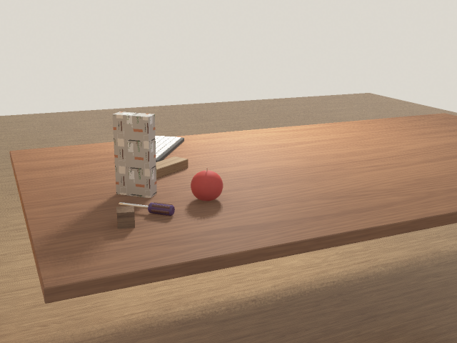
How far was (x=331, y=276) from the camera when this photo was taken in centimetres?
229.5

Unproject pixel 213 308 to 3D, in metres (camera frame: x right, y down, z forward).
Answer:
(-0.058, 0.516, 2.043)

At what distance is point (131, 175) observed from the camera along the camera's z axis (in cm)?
132.6

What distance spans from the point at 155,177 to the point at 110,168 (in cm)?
27.1

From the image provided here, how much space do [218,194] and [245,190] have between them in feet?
0.398

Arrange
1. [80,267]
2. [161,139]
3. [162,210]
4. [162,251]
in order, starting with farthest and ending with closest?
[161,139]
[162,210]
[162,251]
[80,267]

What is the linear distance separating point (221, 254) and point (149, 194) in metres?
0.356

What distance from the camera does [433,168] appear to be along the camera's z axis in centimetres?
160.6

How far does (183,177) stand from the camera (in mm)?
1494

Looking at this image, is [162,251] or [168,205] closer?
[162,251]

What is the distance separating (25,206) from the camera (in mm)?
1262

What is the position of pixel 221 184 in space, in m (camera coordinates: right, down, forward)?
(-0.018, 0.032, 1.296)

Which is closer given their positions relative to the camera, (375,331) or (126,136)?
(126,136)

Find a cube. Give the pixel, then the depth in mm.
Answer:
(126,217), 1140 mm

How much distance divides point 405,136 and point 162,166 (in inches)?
39.24

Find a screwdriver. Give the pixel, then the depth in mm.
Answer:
(154, 208), 1215 mm

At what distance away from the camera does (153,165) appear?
1.325 metres

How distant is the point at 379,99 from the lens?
678.3cm

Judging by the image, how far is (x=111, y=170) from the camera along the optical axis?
1.549m
